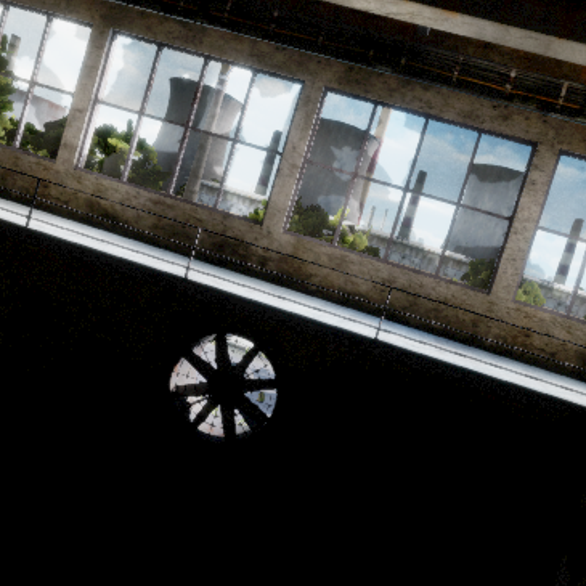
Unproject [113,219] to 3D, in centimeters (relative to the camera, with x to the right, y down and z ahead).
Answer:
(-319, -135, 982)

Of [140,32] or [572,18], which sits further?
[140,32]

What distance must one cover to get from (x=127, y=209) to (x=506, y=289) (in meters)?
6.84

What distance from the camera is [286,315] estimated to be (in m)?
6.61

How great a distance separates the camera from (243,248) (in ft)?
30.3

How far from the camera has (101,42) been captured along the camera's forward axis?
9.76m

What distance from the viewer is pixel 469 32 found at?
5.64m

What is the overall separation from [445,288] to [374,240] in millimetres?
44243

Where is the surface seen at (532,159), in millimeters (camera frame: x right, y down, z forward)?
(3980, -2212, 8029)

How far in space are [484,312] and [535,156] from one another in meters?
2.70

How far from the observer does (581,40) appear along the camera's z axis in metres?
5.01

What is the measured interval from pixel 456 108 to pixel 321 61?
8.06 feet

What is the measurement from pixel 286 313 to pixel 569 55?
4.44 metres

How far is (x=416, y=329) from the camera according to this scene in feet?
27.9

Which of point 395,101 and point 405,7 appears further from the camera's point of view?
point 395,101

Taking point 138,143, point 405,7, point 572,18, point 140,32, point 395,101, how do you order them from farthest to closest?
point 138,143 → point 140,32 → point 395,101 → point 405,7 → point 572,18

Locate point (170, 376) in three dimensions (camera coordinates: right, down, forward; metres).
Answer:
(-2.10, 1.48, 9.54)

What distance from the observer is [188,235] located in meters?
9.48

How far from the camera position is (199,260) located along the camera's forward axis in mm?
9443

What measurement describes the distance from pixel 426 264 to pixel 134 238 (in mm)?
44158

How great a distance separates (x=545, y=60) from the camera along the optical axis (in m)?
7.86

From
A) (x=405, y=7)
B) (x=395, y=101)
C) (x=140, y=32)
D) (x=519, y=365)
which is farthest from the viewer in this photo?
(x=140, y=32)

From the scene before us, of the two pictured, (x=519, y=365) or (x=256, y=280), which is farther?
(x=256, y=280)
